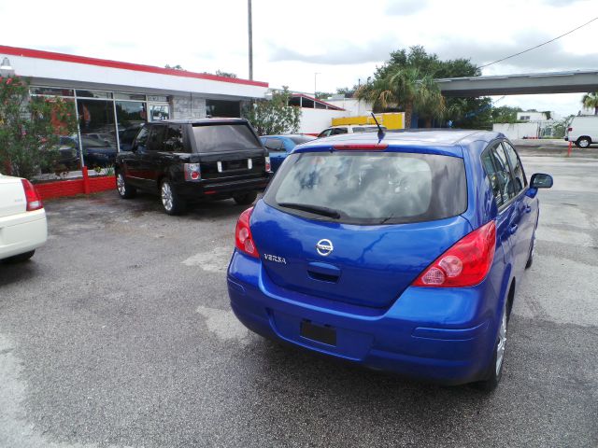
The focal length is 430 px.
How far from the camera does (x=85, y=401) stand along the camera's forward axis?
109 inches

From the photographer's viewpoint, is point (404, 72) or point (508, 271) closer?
point (508, 271)

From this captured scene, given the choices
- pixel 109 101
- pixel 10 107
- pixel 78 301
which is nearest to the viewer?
pixel 78 301

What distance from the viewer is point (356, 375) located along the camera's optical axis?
9.91 ft

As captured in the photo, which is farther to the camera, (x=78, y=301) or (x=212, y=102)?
(x=212, y=102)

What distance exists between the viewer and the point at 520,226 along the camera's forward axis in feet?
11.6

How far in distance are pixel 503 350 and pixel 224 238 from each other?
15.3 ft

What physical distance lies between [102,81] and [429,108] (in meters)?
23.0

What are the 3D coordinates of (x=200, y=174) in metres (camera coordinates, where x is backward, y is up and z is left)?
(-7.58, 0.88, 1.73)

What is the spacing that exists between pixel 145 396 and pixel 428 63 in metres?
49.5

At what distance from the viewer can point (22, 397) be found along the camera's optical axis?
2816mm

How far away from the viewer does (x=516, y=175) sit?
12.9 feet

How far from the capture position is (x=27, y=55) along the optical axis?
1088cm

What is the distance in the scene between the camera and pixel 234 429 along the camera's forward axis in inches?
97.9

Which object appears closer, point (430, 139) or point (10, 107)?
point (430, 139)

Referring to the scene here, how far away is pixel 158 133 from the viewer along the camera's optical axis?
841 cm

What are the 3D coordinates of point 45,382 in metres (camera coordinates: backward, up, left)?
(-2.98, -1.10, 1.76)

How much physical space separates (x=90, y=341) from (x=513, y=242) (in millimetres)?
3404

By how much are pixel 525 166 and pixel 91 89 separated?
16604mm

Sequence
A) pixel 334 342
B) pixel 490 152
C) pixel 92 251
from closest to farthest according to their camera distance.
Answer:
pixel 334 342, pixel 490 152, pixel 92 251

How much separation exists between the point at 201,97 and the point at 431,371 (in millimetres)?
16259

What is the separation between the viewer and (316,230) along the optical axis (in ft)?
8.34

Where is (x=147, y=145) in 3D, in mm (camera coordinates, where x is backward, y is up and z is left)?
(-8734, 1601, 3078)
